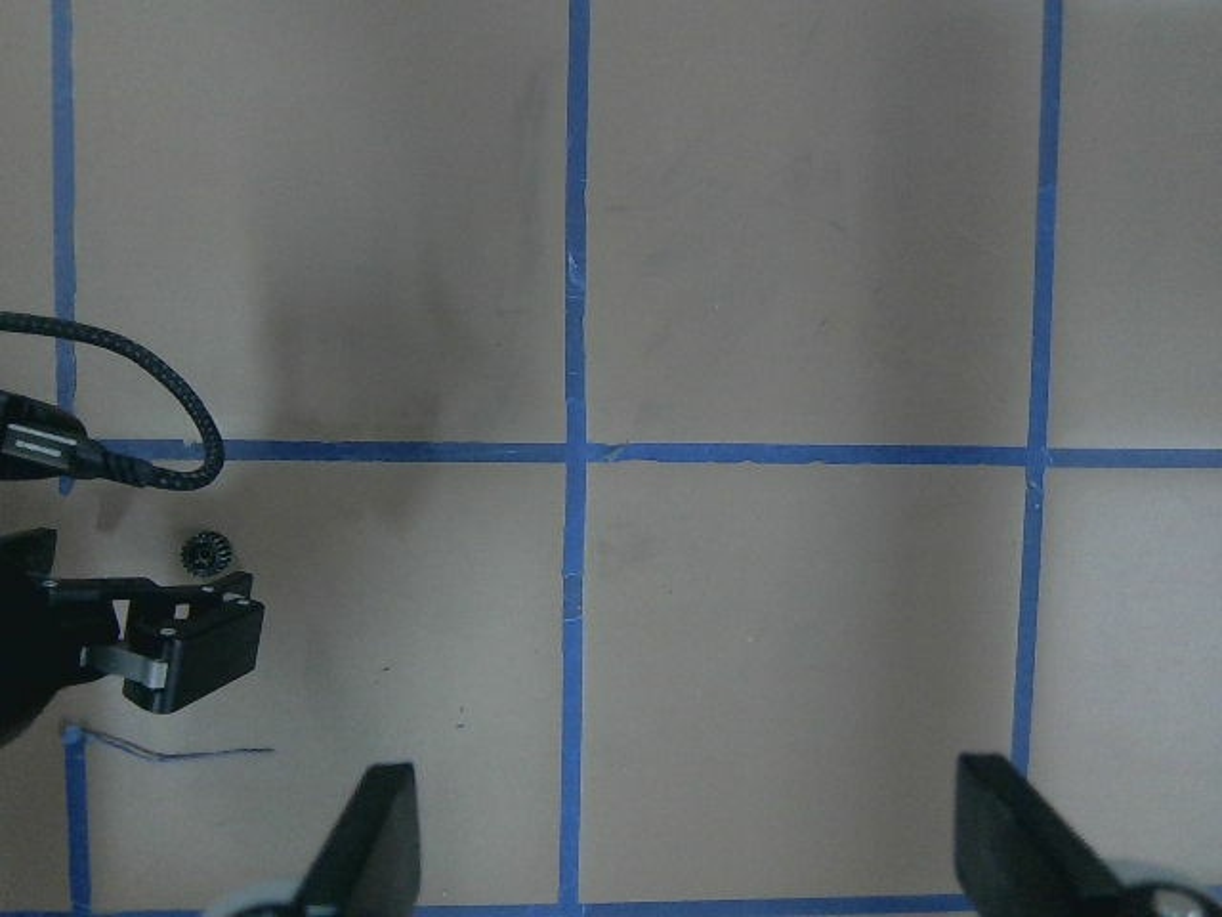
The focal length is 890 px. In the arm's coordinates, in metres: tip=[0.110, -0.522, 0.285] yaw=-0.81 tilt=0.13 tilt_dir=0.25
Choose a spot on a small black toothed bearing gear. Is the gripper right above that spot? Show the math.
Small black toothed bearing gear: pixel (205, 553)
Spot straight below the gripper: (606, 572)
Offset right in the picture ≈ -0.197 m
Offset up in the picture ≈ 0.016 m
Picture right, in the arm's axes = (cos(yaw), sin(yaw)) = (cos(-0.81), sin(-0.81)) = (0.689, -0.724)
Picture up, in the arm's axes = (-sin(yaw), cos(yaw)) = (0.724, 0.689)
Move = offset right × picture right + offset up × picture up = -0.197 × (0.689, -0.724) + 0.016 × (0.724, 0.689) = (-0.124, 0.154) m
Goal = tip + move = (0.110, -0.522) + (-0.124, 0.154) = (-0.014, -0.368) m
Length of the move = √((-0.124)² + 0.154²) = 0.198 m
Lined up (within 0.02 m)? 0.198 ≥ 0.02, so no
